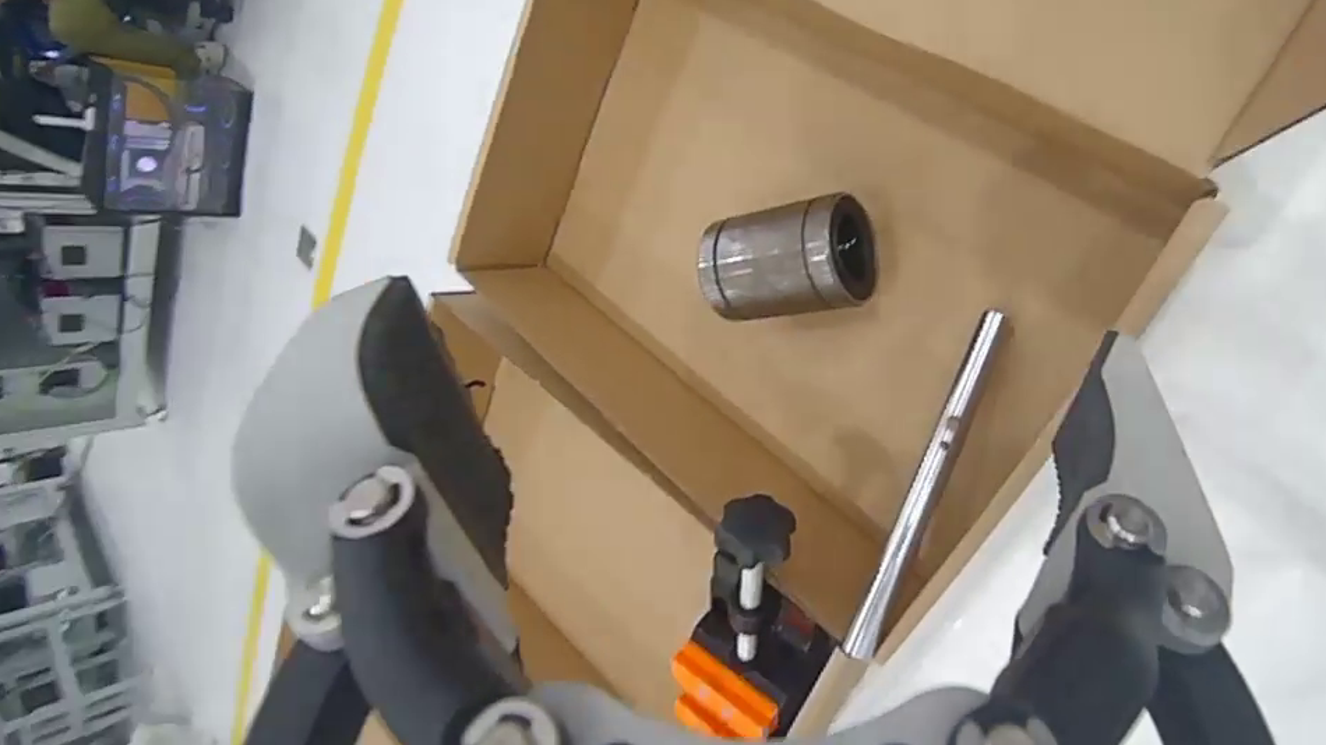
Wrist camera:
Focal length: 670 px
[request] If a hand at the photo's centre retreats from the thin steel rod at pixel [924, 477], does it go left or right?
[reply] Left.
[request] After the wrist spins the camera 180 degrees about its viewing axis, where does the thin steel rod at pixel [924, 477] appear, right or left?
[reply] Left.
